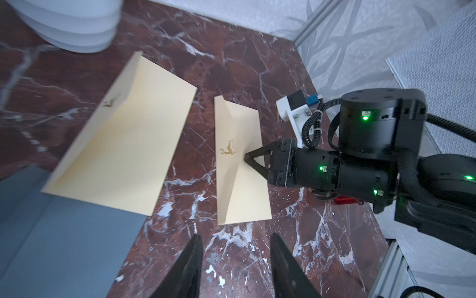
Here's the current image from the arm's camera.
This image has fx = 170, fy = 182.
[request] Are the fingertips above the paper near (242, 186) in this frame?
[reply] No
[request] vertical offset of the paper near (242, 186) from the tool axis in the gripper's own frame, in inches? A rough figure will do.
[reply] 4 in down
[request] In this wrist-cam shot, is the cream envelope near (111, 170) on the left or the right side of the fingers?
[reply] Left
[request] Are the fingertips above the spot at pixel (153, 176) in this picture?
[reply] No
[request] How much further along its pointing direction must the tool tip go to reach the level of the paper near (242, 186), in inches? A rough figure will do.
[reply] 7 in
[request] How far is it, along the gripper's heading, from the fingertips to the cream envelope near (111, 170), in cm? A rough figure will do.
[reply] 11 cm
